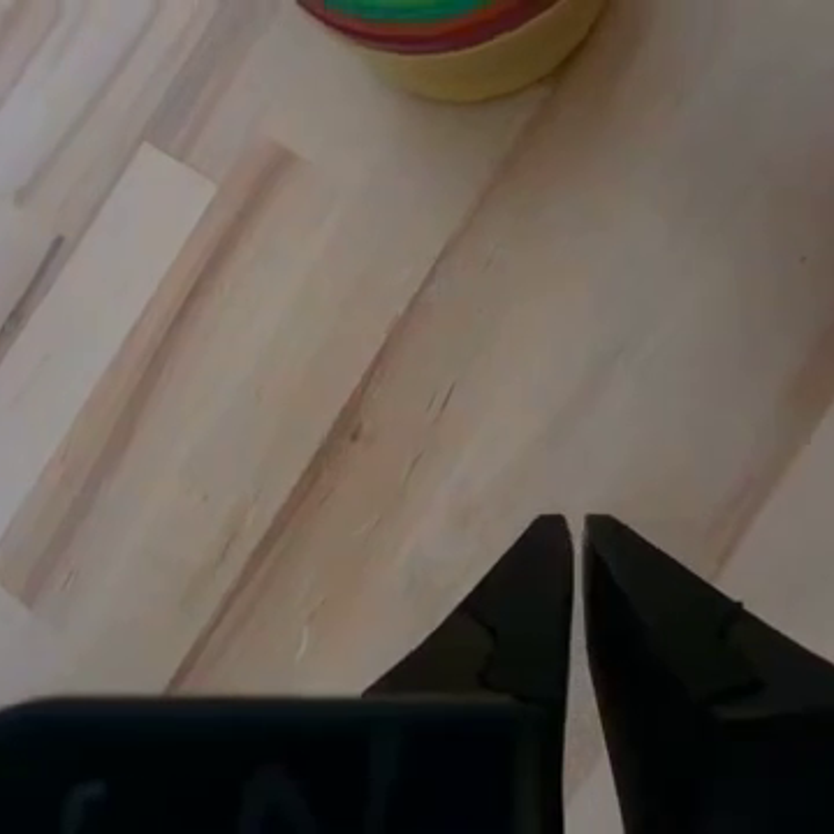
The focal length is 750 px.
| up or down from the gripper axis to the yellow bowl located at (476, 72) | Up. |
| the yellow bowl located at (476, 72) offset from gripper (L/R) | 24 mm left. |
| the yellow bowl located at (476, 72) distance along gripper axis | 181 mm. |
